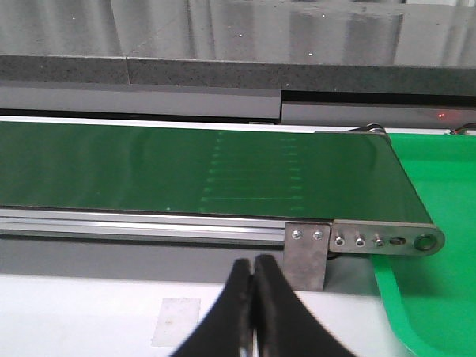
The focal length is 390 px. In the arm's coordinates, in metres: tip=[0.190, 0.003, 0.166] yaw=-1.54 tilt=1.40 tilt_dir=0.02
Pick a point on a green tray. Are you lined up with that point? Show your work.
Green tray: at (451, 260)
Going straight down, the gripper lands: below the image
Gap right in the image ≈ 0.181 m
Gap up in the image ≈ 0.183 m
Image right, in the arm's axes = (cos(yaw), sin(yaw)) = (cos(-1.54), sin(-1.54)) = (0.031, -1.000)
Image up, in the arm's axes = (-sin(yaw), cos(yaw)) = (1.000, 0.031)
Move = gap right · image right + gap up · image up = 0.181 · (0.031, -1.000) + 0.183 · (1.000, 0.031) = (0.189, -0.175) m
New position = tip + move = (0.190, 0.003) + (0.189, -0.175) = (0.379, -0.172) m
Length of the move = √(0.189² + (-0.175)²) = 0.258 m
Lined up (within 0.02 m)? 0.258 ≥ 0.02, so no
